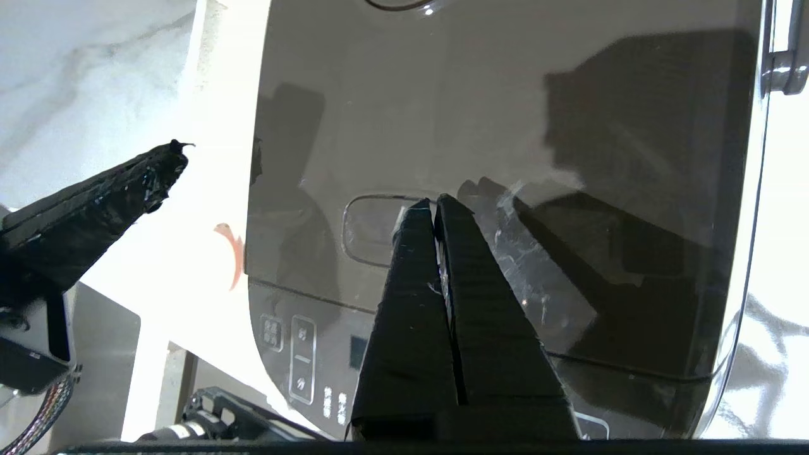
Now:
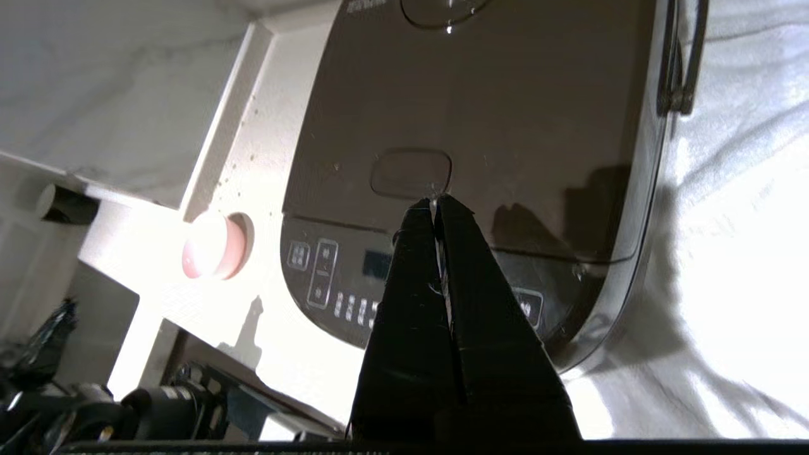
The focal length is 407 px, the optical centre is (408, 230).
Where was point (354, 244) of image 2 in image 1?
[335, 326]
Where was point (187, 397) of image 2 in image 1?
[199, 432]
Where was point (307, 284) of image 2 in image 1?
[286, 370]
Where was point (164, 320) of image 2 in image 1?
[169, 341]
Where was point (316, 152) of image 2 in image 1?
[272, 195]
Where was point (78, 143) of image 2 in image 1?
[25, 176]
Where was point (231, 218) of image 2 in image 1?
[216, 231]
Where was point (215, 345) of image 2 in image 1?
[222, 369]
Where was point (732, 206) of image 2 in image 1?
out of view
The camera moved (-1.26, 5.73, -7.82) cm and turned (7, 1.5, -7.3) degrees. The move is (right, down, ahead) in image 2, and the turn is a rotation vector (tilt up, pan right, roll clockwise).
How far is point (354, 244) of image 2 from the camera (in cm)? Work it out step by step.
Match in image 1: (335, 326)
Lens distortion: small
Corrected for the turn = (335, 326) rotated by (-7, -1.5, 7.3) degrees = (306, 370)
Parallax in y = 370 − 244 = 126 px
Pixels from centre = 370 − 230 = 140 px
Depth = (focal length × move down − pixels from centre × move ahead) / parallax = (407 × 5.73 − 140 × (-7.82)) / 126 = (2332.11 − (-1094.8)) / 126 = 3426.91 / 126 = 27.2 cm
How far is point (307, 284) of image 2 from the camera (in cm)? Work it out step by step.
Match in image 1: (286, 370)
Lens distortion: small
Corrected for the turn = (286, 370) rotated by (-7, -1.5, 7.3) degrees = (247, 411)
Parallax in y = 411 − 284 = 127 px
Pixels from centre = 411 − 230 = 181 px
Depth = (focal length × move down − pixels from centre × move ahead) / parallax = (407 × 5.73 − 181 × (-7.82)) / 127 = (2332.11 − (-1415.42)) / 127 = 3747.53 / 127 = 29.5 cm
